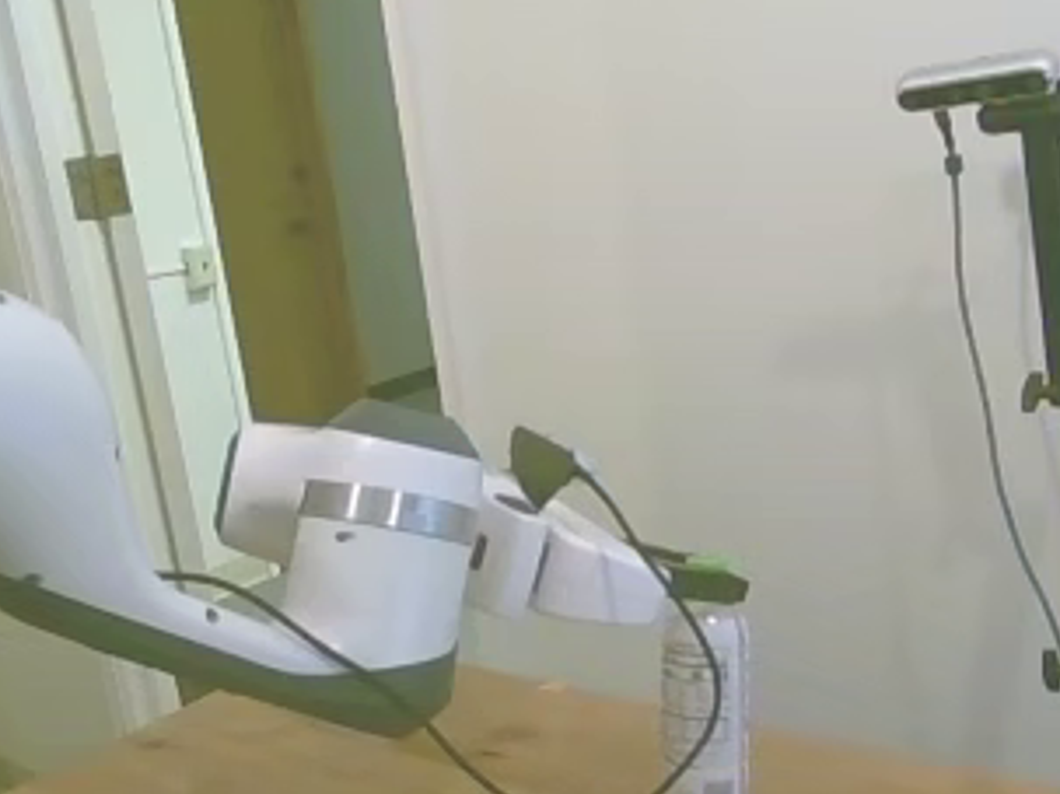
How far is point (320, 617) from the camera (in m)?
0.706
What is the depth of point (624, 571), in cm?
80.0
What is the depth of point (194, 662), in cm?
64.0
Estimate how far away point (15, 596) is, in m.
0.595
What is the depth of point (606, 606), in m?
0.801
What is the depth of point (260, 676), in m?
0.664
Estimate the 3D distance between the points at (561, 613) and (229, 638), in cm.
21.8
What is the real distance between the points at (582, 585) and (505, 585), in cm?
4.5
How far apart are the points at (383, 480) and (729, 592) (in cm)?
30.3
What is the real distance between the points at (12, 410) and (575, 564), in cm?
34.7
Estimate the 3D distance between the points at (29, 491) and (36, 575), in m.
0.045
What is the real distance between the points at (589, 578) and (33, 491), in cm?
33.6
